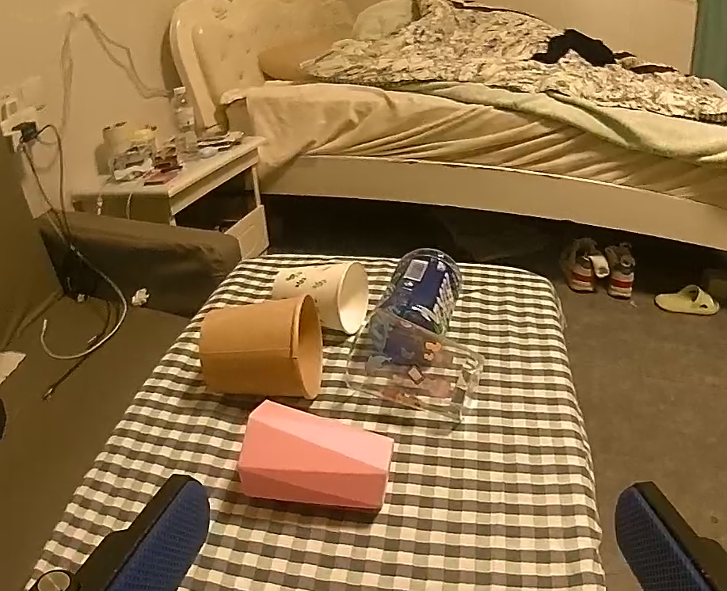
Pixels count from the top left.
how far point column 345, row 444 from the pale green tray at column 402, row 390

The camera can't see the pale green tray from here.

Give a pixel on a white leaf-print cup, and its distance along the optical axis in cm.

column 325, row 288, 45.8 cm

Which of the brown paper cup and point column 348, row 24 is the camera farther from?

point column 348, row 24

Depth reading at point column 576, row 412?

37.9 cm

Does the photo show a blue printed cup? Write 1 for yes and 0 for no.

1

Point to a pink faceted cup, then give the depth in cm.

column 317, row 459, 29.4 cm

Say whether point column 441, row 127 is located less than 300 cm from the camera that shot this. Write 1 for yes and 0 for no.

1

